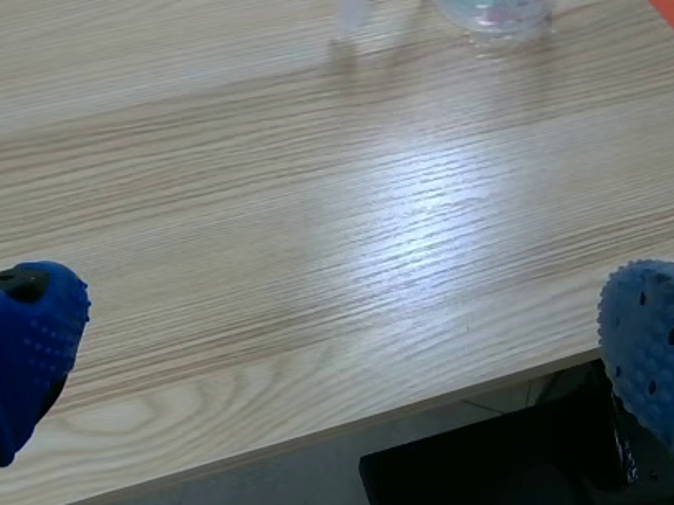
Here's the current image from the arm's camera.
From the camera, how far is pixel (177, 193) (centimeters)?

About 31.5 centimeters

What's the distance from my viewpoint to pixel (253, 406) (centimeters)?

About 25.9 centimeters

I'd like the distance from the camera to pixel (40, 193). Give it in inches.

About 12.4 inches

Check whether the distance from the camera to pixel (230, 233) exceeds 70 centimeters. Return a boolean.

False

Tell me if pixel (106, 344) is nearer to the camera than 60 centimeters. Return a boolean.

True

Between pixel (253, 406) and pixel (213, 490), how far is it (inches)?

About 26.8 inches

